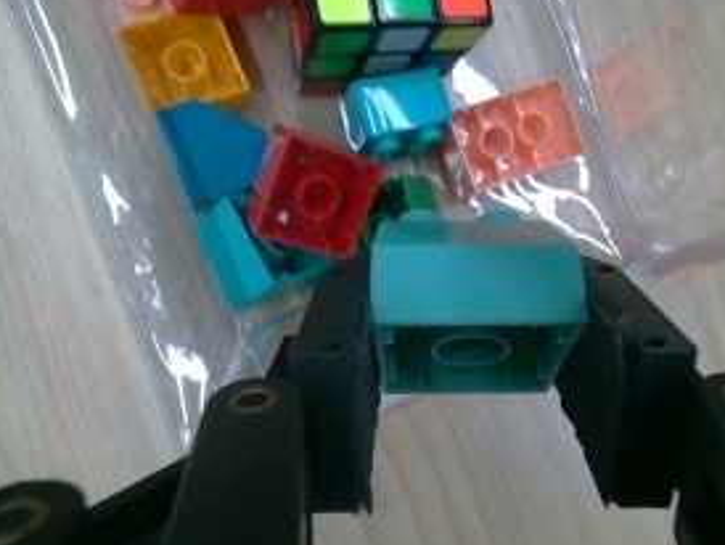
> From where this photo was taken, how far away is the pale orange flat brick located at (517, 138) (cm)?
21.0 centimeters.
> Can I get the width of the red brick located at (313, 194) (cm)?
3.5 centimeters.
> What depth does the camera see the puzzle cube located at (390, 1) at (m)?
0.164 meters.
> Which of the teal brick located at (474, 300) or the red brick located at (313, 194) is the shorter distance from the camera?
The teal brick.
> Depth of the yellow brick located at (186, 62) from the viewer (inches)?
7.3 inches.
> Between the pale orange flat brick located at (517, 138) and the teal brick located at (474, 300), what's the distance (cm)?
14.1 centimeters.
